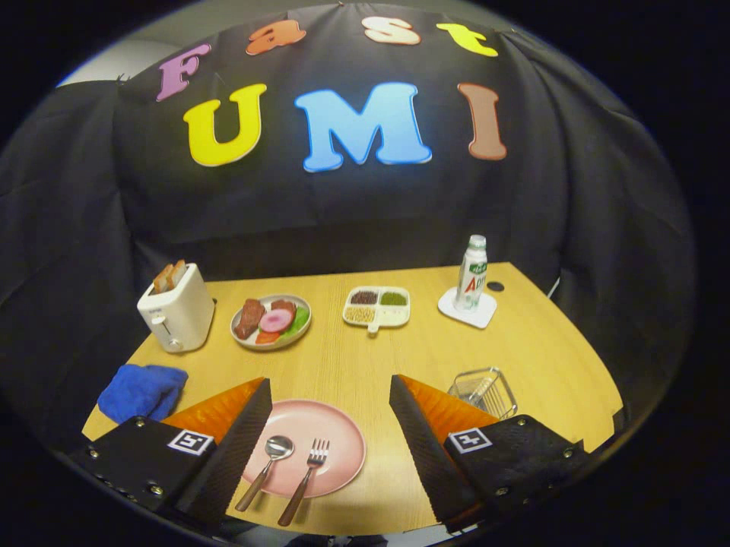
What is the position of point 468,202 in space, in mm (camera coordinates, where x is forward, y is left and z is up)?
(640, -296, 230)

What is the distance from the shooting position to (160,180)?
19.08 inches

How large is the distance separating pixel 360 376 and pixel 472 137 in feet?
2.33

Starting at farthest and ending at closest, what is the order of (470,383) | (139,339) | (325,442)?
(139,339), (470,383), (325,442)

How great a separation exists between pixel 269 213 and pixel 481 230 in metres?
0.61

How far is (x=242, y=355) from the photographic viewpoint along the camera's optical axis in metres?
0.42

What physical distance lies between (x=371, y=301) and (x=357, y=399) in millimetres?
270

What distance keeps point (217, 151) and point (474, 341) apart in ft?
2.57

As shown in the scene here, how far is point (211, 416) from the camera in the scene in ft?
0.24

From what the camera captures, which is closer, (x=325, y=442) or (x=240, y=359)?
(x=325, y=442)

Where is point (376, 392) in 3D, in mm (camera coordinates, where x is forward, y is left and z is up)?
(355, -23, -216)

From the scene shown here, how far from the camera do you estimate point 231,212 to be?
585 mm

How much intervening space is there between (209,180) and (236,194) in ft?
0.30

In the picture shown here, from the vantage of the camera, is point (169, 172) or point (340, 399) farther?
point (169, 172)

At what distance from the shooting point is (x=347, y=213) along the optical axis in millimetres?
633

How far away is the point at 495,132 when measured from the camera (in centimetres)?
52.5

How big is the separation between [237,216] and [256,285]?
0.755 feet

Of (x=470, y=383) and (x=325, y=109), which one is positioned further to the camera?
(x=325, y=109)

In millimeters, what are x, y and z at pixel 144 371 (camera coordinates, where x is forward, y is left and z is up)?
(272, 380, -195)

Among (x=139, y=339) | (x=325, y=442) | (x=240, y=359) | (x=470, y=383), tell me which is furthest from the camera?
(x=139, y=339)

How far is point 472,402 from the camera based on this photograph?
31.6 cm

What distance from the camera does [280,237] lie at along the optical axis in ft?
2.13

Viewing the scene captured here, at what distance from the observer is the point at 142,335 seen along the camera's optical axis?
22.11 inches
